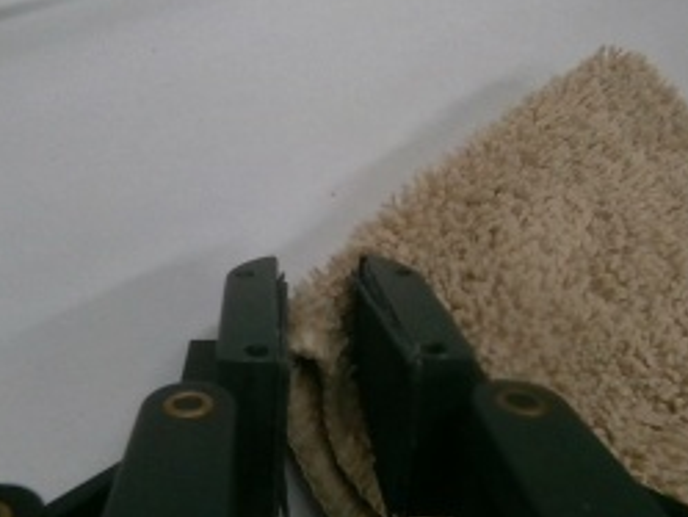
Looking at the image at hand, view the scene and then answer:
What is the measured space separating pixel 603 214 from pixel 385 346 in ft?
0.216

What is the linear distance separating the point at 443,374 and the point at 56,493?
0.063 m

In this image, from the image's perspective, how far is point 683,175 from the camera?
0.463ft

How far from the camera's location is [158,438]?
5.9 centimetres

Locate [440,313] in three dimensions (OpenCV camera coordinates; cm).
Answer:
(1.2, 0.7, 8.1)

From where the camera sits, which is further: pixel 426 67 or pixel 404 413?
pixel 426 67

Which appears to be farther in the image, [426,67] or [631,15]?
[631,15]

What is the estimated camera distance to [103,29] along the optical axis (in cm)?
13.2

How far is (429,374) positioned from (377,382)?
0.045ft

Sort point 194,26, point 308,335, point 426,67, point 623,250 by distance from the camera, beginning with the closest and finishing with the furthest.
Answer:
point 308,335, point 623,250, point 194,26, point 426,67

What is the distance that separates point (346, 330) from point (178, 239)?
4.2 centimetres

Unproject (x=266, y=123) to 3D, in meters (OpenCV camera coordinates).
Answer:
(-0.018, -0.031, 0.136)

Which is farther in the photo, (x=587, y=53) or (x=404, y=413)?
(x=587, y=53)

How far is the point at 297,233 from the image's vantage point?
0.411 ft

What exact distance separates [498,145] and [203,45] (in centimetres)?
7.1

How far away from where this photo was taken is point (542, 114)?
0.134 m

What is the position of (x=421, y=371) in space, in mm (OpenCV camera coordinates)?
(9, 13, 71)

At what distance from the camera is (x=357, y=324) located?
92 millimetres

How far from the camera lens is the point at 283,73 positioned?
144 mm

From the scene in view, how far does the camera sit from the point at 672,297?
0.118m

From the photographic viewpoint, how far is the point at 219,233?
119mm

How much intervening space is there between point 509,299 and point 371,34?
88 mm

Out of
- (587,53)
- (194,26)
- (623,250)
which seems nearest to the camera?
(623,250)
